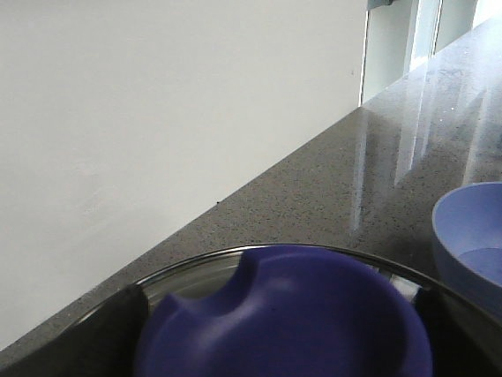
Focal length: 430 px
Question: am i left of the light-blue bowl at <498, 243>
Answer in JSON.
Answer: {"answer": true}

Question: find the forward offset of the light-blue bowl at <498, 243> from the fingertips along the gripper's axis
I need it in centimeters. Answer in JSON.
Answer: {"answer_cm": 26.2}

